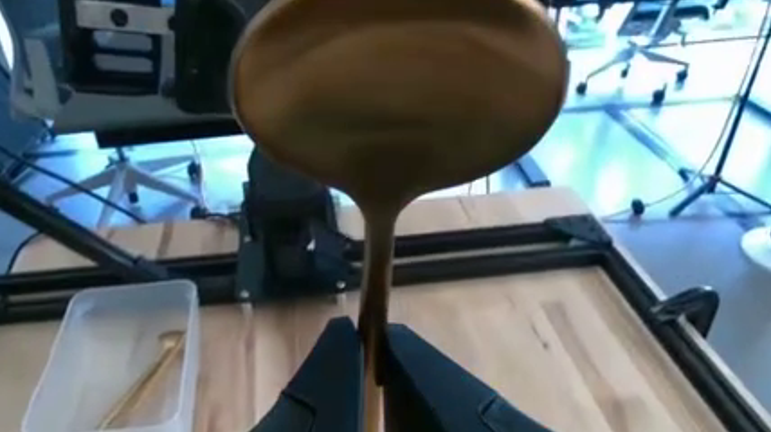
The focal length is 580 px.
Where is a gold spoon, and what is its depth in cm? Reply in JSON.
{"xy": [402, 65], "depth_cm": 8.2}
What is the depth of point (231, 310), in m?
0.658
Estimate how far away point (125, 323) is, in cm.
60.4
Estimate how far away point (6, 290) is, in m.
0.681
